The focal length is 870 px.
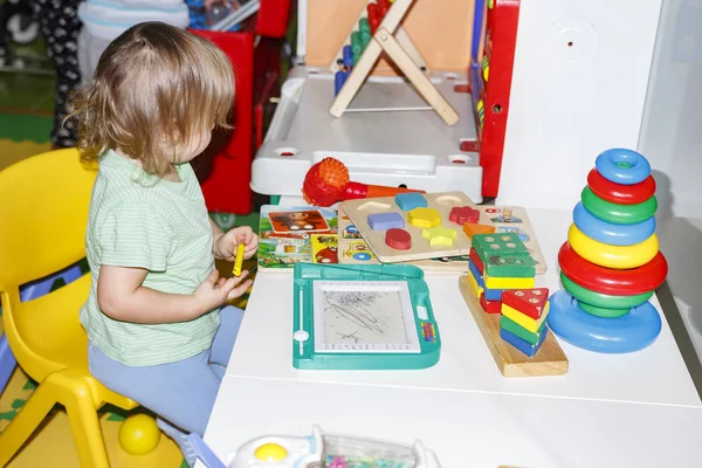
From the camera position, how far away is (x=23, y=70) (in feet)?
10.7

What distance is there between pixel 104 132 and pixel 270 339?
0.33 metres

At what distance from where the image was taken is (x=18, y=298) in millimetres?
1300

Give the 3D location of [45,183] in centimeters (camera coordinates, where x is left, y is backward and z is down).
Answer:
(46, -129, -8)

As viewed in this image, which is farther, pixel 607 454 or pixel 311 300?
pixel 311 300

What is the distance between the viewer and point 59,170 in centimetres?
132

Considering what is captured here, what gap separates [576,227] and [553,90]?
34 centimetres

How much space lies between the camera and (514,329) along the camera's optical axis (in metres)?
1.00

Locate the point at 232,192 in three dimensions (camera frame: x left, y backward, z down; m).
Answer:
(0.29, -2.13, -0.10)

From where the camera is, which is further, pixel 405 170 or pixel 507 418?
pixel 405 170

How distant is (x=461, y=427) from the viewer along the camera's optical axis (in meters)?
0.90

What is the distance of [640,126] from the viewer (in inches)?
52.8

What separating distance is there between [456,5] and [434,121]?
1.06 feet

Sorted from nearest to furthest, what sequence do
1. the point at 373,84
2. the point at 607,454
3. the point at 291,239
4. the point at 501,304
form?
the point at 607,454, the point at 501,304, the point at 291,239, the point at 373,84

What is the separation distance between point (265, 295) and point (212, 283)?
71mm

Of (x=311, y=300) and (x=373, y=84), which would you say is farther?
(x=373, y=84)

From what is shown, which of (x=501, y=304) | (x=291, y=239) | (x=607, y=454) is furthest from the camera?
(x=291, y=239)

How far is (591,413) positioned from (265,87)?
58.4 inches

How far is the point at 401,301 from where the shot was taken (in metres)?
1.10

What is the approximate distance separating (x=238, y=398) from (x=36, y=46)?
282cm

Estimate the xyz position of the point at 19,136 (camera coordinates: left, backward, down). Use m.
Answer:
(1.05, -2.75, -0.31)

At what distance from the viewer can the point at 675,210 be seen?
4.54 ft

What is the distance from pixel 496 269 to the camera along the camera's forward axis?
1.05 meters
